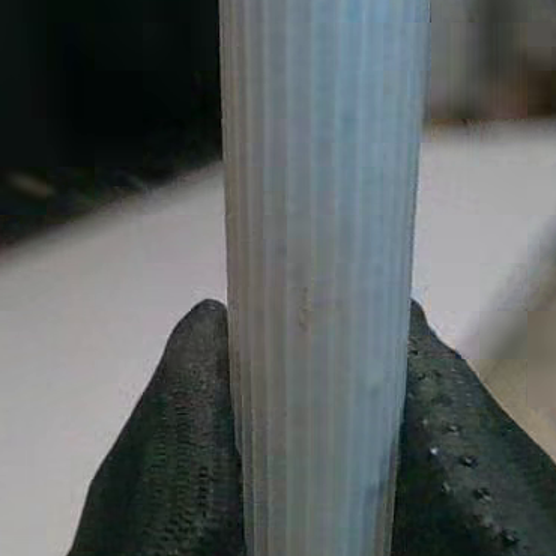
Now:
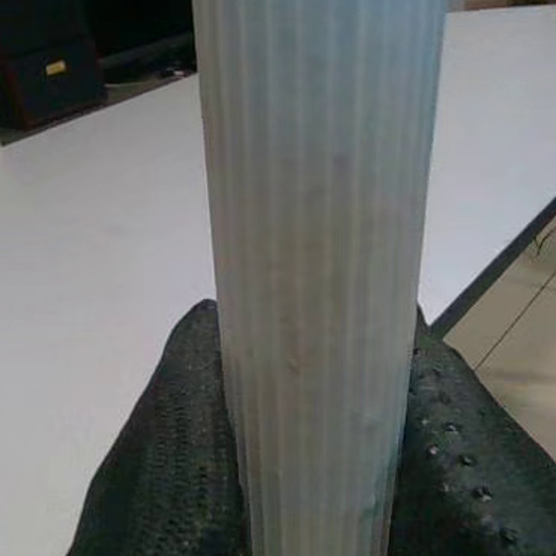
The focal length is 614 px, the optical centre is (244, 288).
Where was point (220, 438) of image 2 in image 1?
on the gripper
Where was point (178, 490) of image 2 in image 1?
on the gripper
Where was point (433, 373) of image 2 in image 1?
on the gripper
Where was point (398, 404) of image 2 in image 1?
on the gripper
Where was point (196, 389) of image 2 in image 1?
on the gripper
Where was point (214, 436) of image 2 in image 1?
on the gripper
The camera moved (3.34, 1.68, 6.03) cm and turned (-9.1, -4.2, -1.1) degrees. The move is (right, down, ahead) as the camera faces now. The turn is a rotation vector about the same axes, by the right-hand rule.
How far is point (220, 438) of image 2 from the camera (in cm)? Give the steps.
In image 1: it moves with the camera, so can't triangulate
Depth ≈ 6.6 cm
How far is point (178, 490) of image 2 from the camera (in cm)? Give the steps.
In image 1: it moves with the camera, so can't triangulate
Depth ≈ 5.9 cm
